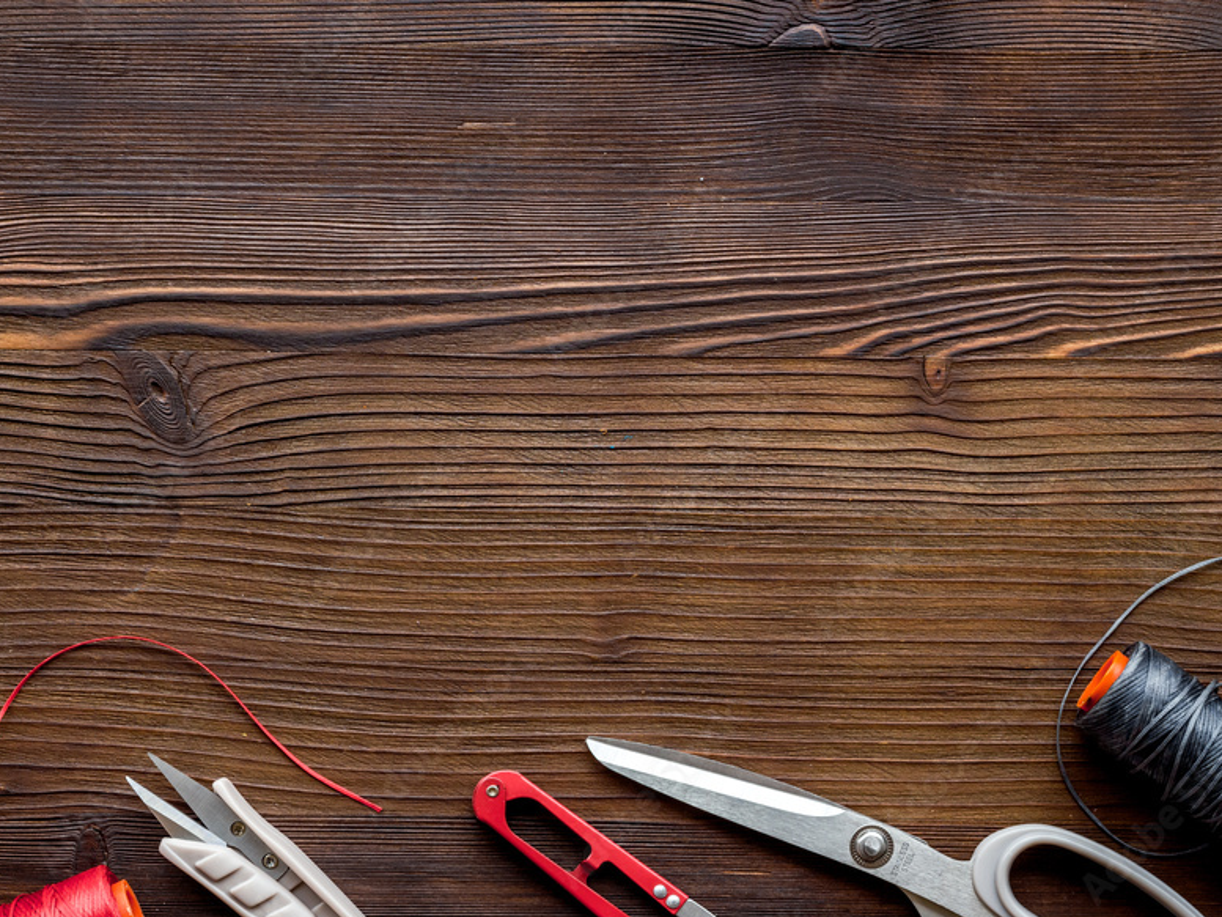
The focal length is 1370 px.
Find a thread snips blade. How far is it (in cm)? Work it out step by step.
Position in the image: (208, 817)
Opposite edges: (126, 777), (285, 872)
Apparent size = sqrt((285 - 126)**2 + (872 - 777)**2) = 185 px
Real size ~ 5.7 cm
Distance from the camera = focal length * real size / apparent size = 1370 * 5.7 / 185 = 42.2 cm
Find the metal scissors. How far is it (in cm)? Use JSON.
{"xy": [640, 876], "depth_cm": 42.5}
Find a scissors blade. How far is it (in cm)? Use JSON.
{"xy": [809, 826], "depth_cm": 42.6}
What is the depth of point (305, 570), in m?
0.440
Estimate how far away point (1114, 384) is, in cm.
44.7
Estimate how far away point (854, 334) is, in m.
0.447
